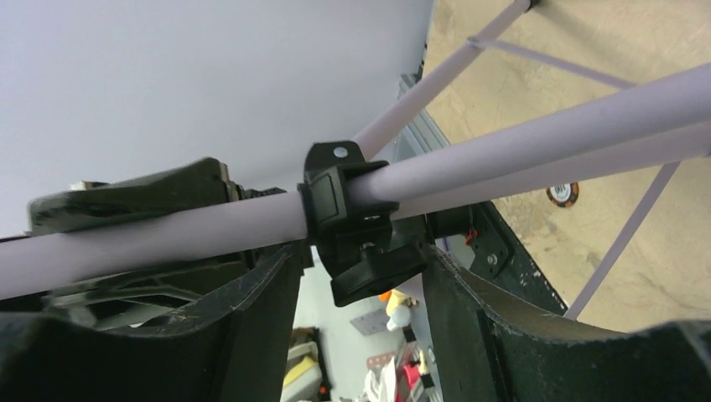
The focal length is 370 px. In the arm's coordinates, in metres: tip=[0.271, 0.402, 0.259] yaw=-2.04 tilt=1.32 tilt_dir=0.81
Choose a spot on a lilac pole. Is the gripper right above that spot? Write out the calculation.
Lilac pole: at (386, 126)
Spot straight below the gripper: (357, 270)
Error right in the picture ≈ -0.056 m (as if seen from straight overhead; perspective puts the point's pixel right of the landing spot)
Error up in the picture ≈ 0.040 m
Picture right, in the arm's axes = (cos(yaw), sin(yaw)) = (cos(-2.04), sin(-2.04)) = (-0.452, -0.892)
Picture up, in the arm's axes = (-sin(yaw), cos(yaw)) = (0.892, -0.452)
Move = error right * picture right + error up * picture up = -0.056 * (-0.452, -0.892) + 0.040 * (0.892, -0.452) = (0.061, 0.032) m
New position = tip + move = (0.271, 0.402) + (0.061, 0.032) = (0.332, 0.434) m
Distance to move = sqrt(0.061^2 + 0.032^2) = 0.069 m
Lined up (within 0.02 m)? 0.069 >= 0.02, so no
